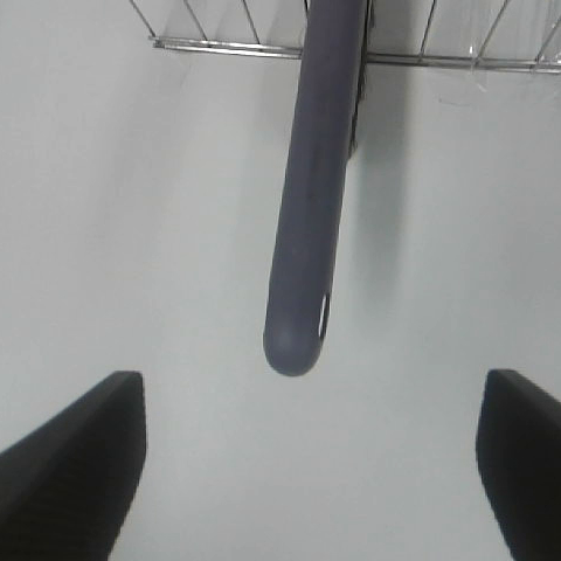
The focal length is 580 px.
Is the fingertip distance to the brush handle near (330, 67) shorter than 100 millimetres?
No.
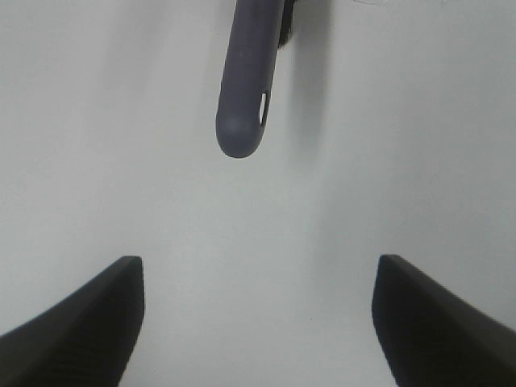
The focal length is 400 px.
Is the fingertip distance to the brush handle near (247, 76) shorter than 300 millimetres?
Yes.
